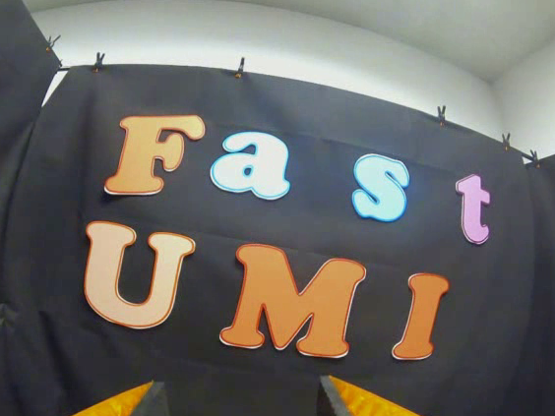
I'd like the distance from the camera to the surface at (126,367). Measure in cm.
69.7
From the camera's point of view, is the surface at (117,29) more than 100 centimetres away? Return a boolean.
true
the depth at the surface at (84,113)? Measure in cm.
88.5
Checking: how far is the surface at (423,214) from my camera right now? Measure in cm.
85.2
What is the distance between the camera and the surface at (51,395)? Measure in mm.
608
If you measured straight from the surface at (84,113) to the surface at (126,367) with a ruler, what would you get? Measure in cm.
93.9
